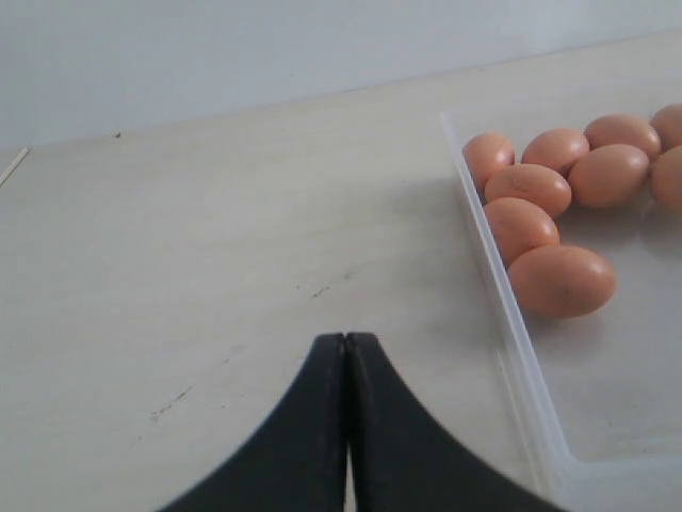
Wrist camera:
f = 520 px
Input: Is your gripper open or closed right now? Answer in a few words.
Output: It looks closed.
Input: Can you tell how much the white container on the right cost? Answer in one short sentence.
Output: I can't tell its price from the photo.
Input: Is the box wall at column 501, row 277 more distant from the camera than 0.1 m? True or false?
Output: true
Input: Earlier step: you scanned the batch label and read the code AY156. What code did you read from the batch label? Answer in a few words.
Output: AY156
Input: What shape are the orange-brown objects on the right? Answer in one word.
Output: Oval
